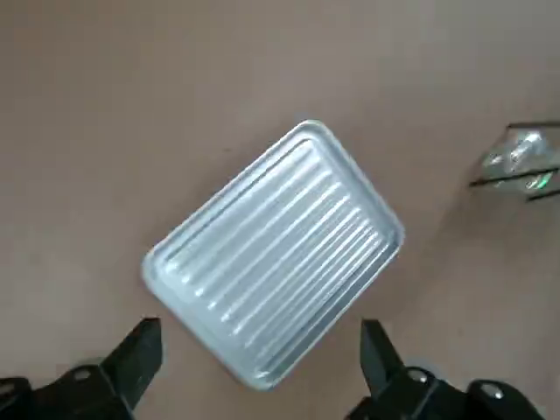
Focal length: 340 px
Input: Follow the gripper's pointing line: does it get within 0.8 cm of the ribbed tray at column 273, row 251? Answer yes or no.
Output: No.
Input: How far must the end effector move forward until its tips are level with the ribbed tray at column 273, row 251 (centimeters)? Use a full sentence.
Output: Along the gripper's pointing direction, the ribbed tray at column 273, row 251 lies ahead of the fingertips by 22.8 cm.
